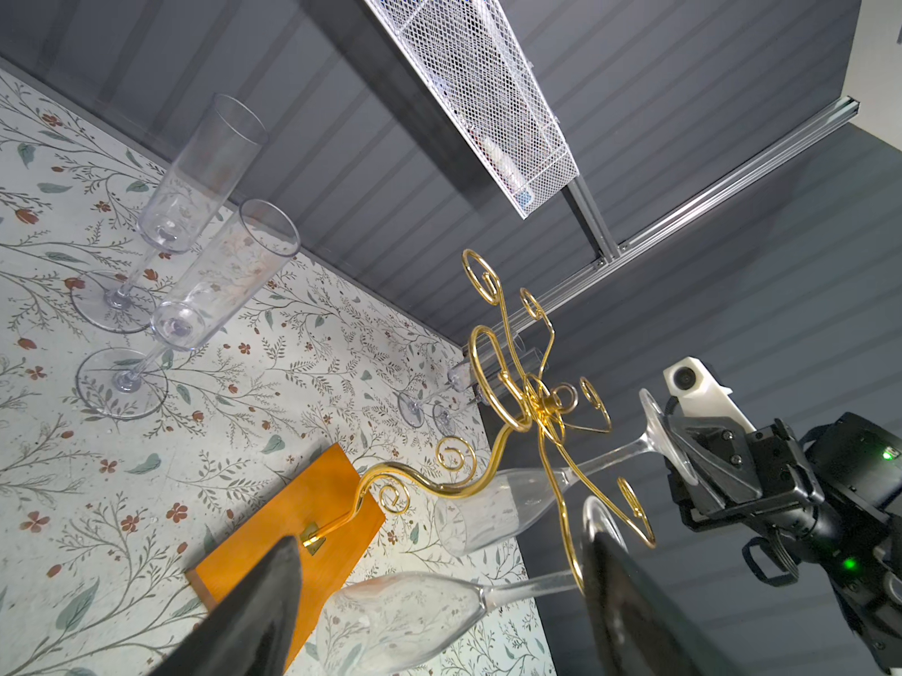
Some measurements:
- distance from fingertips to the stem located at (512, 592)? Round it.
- ~0.17 meters
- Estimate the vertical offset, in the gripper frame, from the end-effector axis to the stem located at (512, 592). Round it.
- down 0.14 meters
